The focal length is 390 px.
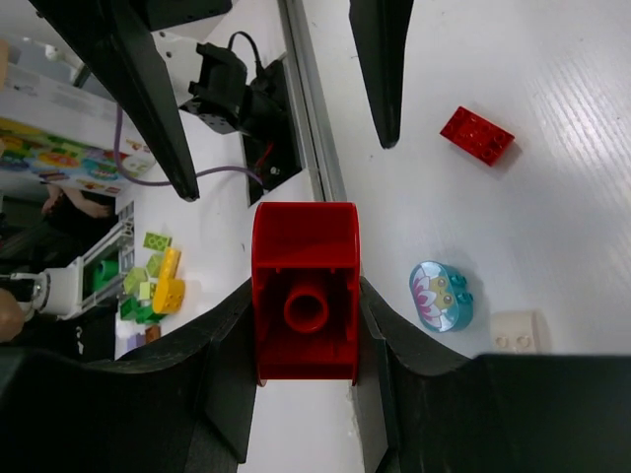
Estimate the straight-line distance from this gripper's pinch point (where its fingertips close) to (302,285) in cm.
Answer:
3.2

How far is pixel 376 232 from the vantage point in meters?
0.425

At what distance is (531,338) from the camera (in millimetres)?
292

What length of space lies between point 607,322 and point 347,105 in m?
0.354

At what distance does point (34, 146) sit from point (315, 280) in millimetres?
799

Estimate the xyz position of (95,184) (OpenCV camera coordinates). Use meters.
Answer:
(-0.505, -0.108, 0.846)

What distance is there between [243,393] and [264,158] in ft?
1.597

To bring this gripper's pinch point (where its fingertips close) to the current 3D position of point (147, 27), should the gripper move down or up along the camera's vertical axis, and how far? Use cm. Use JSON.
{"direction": "up", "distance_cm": 10.9}

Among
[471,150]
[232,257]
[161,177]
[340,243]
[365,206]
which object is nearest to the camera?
[340,243]

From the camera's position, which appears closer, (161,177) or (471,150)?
(471,150)

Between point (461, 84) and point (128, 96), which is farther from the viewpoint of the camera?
point (461, 84)

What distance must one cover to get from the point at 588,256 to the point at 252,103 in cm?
40.8

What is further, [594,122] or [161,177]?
[161,177]

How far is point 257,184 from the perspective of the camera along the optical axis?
57.4 centimetres

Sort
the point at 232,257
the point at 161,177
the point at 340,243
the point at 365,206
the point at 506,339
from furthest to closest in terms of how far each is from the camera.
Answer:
the point at 161,177 → the point at 232,257 → the point at 365,206 → the point at 506,339 → the point at 340,243

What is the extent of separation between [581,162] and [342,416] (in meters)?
0.328

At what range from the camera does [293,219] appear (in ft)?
0.413

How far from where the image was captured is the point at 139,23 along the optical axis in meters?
0.146

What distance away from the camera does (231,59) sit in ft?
1.504

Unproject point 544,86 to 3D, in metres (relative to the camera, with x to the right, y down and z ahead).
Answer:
(0.192, -0.128, 0.333)

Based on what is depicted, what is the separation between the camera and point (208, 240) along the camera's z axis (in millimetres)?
639

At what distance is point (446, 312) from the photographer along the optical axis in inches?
12.85

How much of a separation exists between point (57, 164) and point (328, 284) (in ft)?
2.742

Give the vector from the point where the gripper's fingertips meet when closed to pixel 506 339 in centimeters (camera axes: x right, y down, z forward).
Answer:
(14.8, 6.4, 15.1)

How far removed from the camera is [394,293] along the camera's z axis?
397mm

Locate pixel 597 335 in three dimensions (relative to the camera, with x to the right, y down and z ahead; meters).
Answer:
(0.200, 0.075, 0.280)

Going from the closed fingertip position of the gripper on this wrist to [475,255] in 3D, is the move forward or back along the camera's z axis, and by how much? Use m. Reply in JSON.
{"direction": "forward", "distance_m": 0.200}
